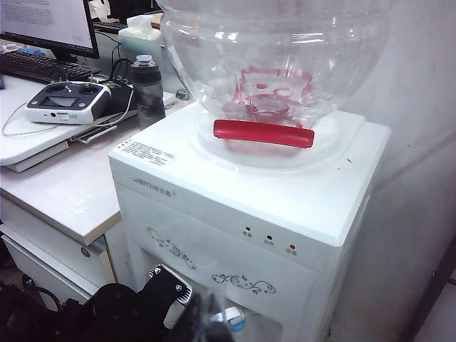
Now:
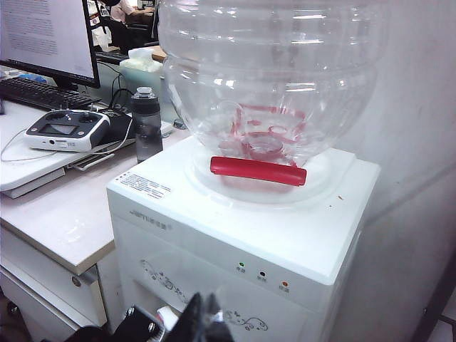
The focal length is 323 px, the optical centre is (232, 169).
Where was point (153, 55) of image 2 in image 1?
[152, 23]
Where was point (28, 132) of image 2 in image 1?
[28, 106]
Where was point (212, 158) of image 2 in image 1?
[215, 121]
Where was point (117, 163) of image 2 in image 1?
[121, 135]
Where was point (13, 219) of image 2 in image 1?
[18, 192]
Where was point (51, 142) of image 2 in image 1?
[52, 114]
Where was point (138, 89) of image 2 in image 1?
[138, 57]
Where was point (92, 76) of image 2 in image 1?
[90, 46]
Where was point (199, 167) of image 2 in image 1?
[202, 132]
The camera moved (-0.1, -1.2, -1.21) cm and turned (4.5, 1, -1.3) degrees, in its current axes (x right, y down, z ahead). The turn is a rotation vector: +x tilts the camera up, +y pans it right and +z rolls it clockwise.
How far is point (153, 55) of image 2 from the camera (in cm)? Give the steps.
Match in image 1: (152, 23)
Lens distortion: small
Corrected for the turn = (152, 23) rotated by (-4.5, -1, 1.3) degrees = (152, 50)
Disparity in y = 50 - 55 = -5 px, too small to triangulate
Depth by eye ~ 118.6 cm
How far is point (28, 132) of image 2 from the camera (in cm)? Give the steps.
Match in image 1: (28, 106)
Lens distortion: small
Corrected for the turn = (28, 106) rotated by (-4.5, -1, 1.3) degrees = (24, 127)
Disparity in y = 127 - 132 = -5 px, too small to triangulate
Depth by eye ~ 78.7 cm
